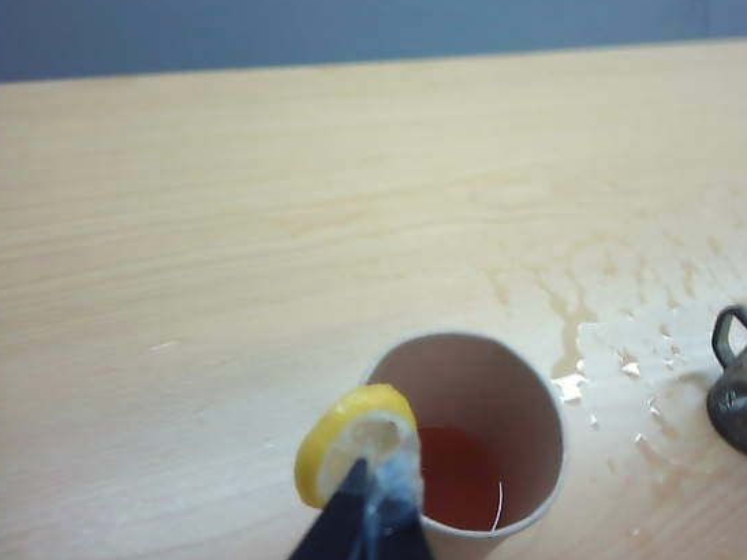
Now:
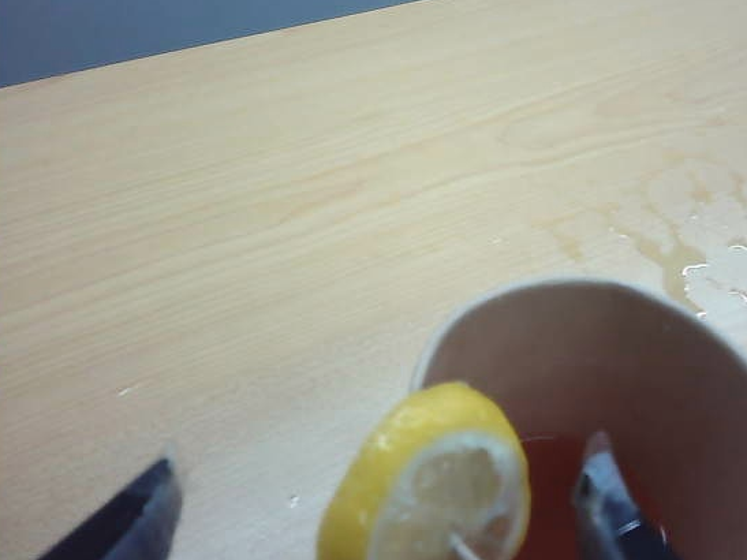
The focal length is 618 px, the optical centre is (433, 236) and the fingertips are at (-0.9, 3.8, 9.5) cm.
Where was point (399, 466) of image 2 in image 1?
[346, 422]
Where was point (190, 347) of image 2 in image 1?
[210, 322]
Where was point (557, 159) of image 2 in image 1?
[510, 221]
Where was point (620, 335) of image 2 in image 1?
[493, 373]
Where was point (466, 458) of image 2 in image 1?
[382, 424]
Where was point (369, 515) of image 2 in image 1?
[327, 444]
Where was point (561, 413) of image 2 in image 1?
[455, 412]
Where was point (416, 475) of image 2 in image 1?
[354, 428]
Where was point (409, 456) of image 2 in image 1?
[352, 418]
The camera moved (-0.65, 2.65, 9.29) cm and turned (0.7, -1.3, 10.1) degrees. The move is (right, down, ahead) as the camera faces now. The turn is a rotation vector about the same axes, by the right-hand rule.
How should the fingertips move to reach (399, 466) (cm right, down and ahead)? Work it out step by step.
Same point in image 1: (346, 422)
Lens distortion: small
With the camera's turn undone = (346, 422) rotated by (-0.7, 1.3, -10.1) degrees = (395, 441)
Disparity in y = 441 - 466 = -25 px
Pixels from centre = 441 - 236 = 205 px
Depth = (focal length × move down - pixels from centre × move ahead) / disparity = (618 × 2.65 - 205 × 9.29) / (-25) = (1637.7 - 1904.45) / (-25) = -266.75 / (-25) = 10.7 cm
Right of the camera = (x - centre x) × depth / focal length = (399 - 433) × 10.7 / 618 = -0.6 cm
Down from the camera = (y - centre y) × depth / focal length = (466 - 236) × 10.7 / 618 = 4.0 cm
Offset = (right, down, depth) - fingertips = (-0.6, 4.0, 10.7) - (-0.9, 3.8, 9.5) = (0.3, 0.2, 1.2) cm
Between the fingers? maybe
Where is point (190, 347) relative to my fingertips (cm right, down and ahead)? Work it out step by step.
Same point in image 1: (210, 322)
Lens distortion: small
With the camera's turn undone = (210, 322) rotated by (-0.7, 1.3, -10.1) degrees = (244, 365)
Disparity in x = 244 - 190 = 54 px
Pixels from centre = 244 - 433 = -189 px
Depth = (focal length × move right - pixels from centre × move ahead) / disparity = (618 × (-0.65) - (-189) × 9.29) / 54 = (-401.7 - (-1755.81)) / 54 = 1354.11 / 54 = 25.1 cm
Right of the camera = (x - centre x) × depth / focal length = (190 - 433) × 25.1 / 618 = -9.9 cm
Down from the camera = (y - centre y) × depth / focal length = (347 - 236) × 25.1 / 618 = 4.5 cm
Offset = (right, down, depth) - fingertips = (-9.9, 4.5, 25.1) - (-0.9, 3.8, 9.5) = (-9.0, 0.7, 15.6) cm
Between the fingers? no
